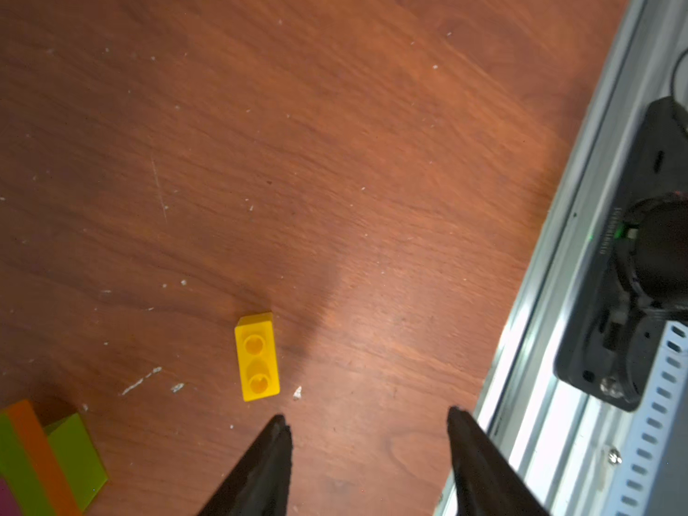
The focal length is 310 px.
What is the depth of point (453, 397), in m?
0.190
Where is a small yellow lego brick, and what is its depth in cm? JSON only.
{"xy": [255, 337], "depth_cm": 14.0}
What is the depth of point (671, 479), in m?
0.236
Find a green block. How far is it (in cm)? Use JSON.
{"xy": [75, 453], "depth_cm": 13.0}
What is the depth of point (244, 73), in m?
0.155
